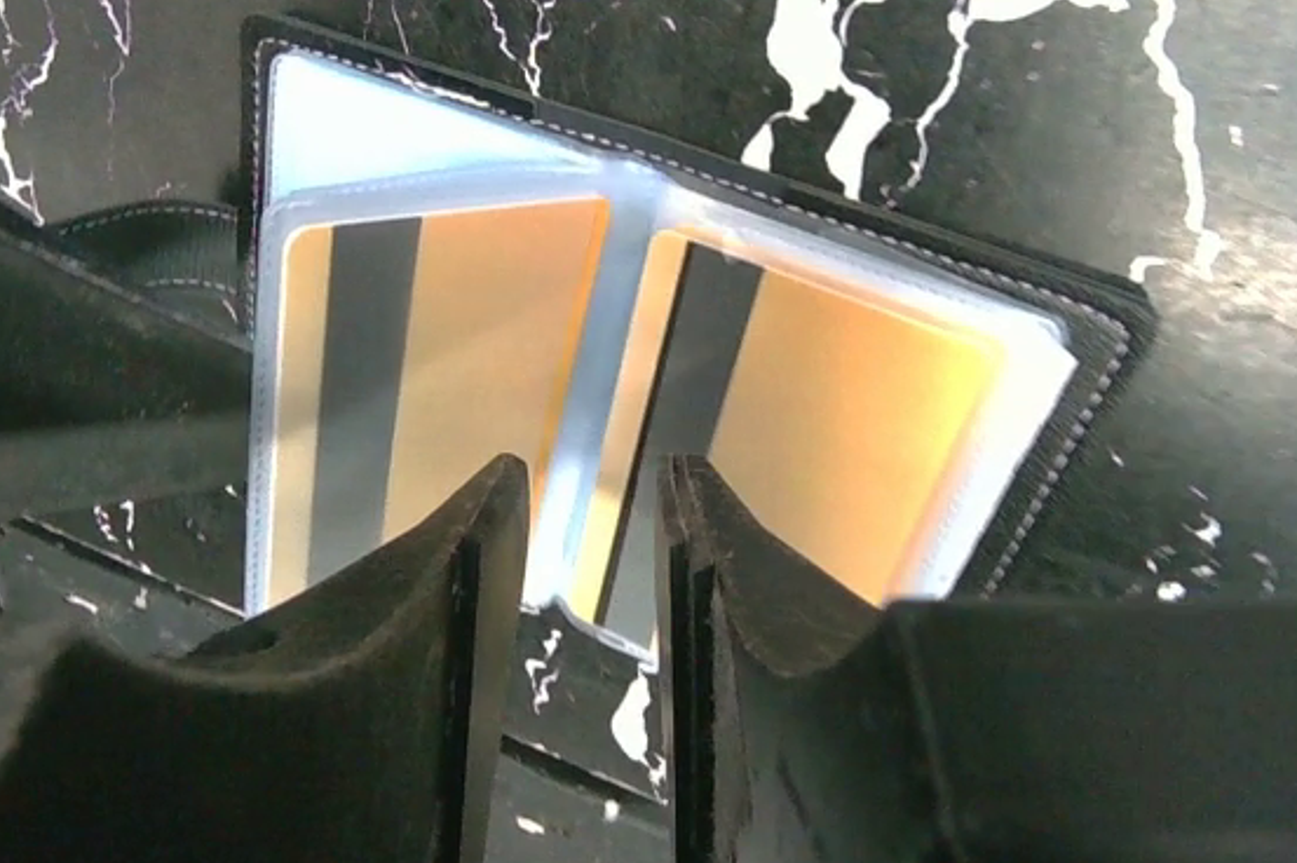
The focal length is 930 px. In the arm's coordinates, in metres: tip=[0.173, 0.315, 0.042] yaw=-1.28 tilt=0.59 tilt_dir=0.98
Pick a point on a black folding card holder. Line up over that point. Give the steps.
Black folding card holder: pixel (1108, 357)
Going straight down, the gripper lands at: (626, 428)
Error right in the image: about 0.073 m
Error up in the image: about 0.022 m
Image right, in the arm's axes = (cos(yaw), sin(yaw)) = (cos(-1.28), sin(-1.28)) = (0.287, -0.958)
Image up, in the arm's axes = (-sin(yaw), cos(yaw)) = (0.958, 0.287)
Move = error right * image right + error up * image up = 0.073 * (0.287, -0.958) + 0.022 * (0.958, 0.287) = (0.042, -0.064) m
Target = tip + move = (0.173, 0.315) + (0.042, -0.064) = (0.215, 0.251) m
Length of the move = sqrt(0.042^2 + (-0.064)^2) = 0.077 m
Lined up to begin with (within 0.02 m)? 0.077 >= 0.02, so no
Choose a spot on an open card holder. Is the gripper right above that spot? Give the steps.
Open card holder: pixel (603, 299)
Going straight down, the gripper lands at: (626, 428)
Error right in the image: about -0.005 m
Error up in the image: about 0.023 m
Image right, in the arm's axes = (cos(yaw), sin(yaw)) = (cos(-1.28), sin(-1.28)) = (0.287, -0.958)
Image up, in the arm's axes = (-sin(yaw), cos(yaw)) = (0.958, 0.287)
Move = error right * image right + error up * image up = -0.005 * (0.287, -0.958) + 0.023 * (0.958, 0.287) = (0.021, 0.011) m
Target = tip + move = (0.173, 0.315) + (0.021, 0.011) = (0.194, 0.326) m
Length of the move = sqrt(0.021^2 + 0.011^2) = 0.024 m
Lined up (within 0.02 m)? 0.024 >= 0.02, so no
